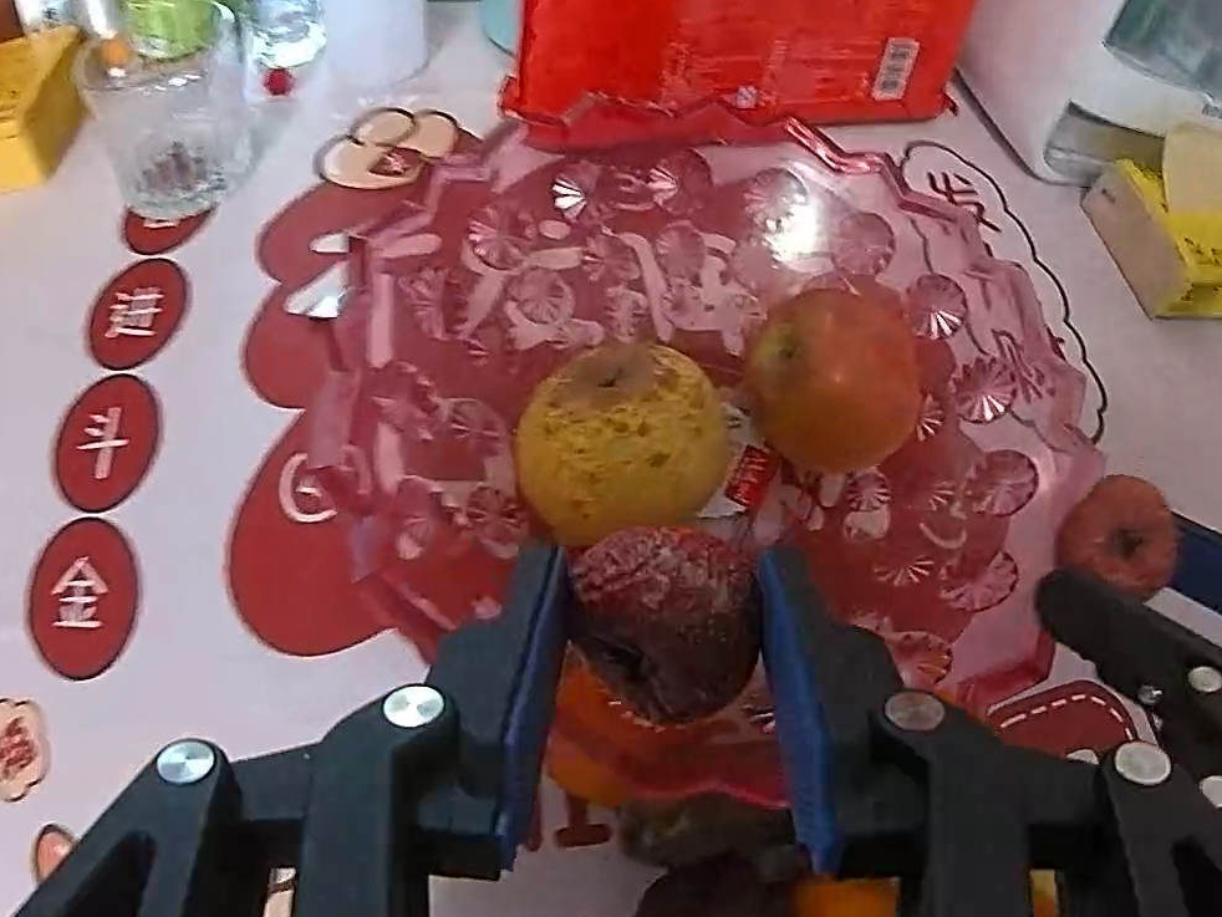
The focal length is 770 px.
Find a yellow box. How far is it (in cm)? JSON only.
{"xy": [1218, 263], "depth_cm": 37.2}
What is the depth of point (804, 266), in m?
0.331
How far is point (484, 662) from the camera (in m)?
0.088
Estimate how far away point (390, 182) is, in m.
0.359
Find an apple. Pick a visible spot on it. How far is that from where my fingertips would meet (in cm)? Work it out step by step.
Where the fingertips would meet: at (649, 573), depth ≈ 13.1 cm
Apple: at (831, 368), depth ≈ 26.5 cm
Forward = object depth − fingertip depth = 26.5 − 13.1 = 13.4 cm
Right of the fingertips ≈ 6.4 cm
Down from the fingertips ≈ -3.7 cm
Distance = √(forward² + right² + down²) = √(13.4² + 6.4² + (-3.7)²) = 15.3 cm
